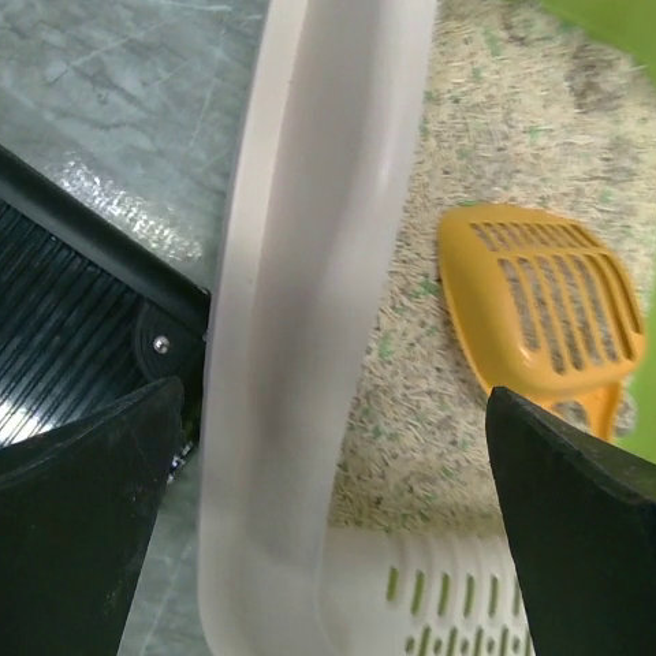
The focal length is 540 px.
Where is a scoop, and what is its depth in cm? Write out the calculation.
Pixel: (554, 309)
Endpoints: (440, 274), (643, 350)
Span in the image = sqrt((643 - 440)^2 + (350 - 274)^2) = 217 px
True span ≈ 10.4 cm
Depth = focal length * true span / span in the image = 540 * 10.4 / 217 = 25.9 cm
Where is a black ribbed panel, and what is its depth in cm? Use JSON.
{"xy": [2, 354], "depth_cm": 17.9}
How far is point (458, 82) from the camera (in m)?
0.273
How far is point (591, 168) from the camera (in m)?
0.298
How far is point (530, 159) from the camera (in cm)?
28.4
